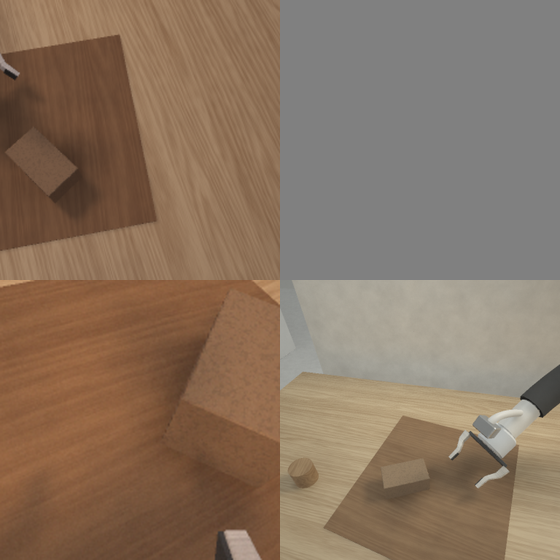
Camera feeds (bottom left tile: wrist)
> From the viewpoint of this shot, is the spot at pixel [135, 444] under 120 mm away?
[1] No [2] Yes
1
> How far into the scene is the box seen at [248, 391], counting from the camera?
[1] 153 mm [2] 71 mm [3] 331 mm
1
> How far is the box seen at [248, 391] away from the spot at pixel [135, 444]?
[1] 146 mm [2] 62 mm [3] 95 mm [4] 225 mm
2
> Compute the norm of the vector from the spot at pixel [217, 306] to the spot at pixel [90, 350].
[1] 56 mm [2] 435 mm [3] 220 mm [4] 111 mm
4
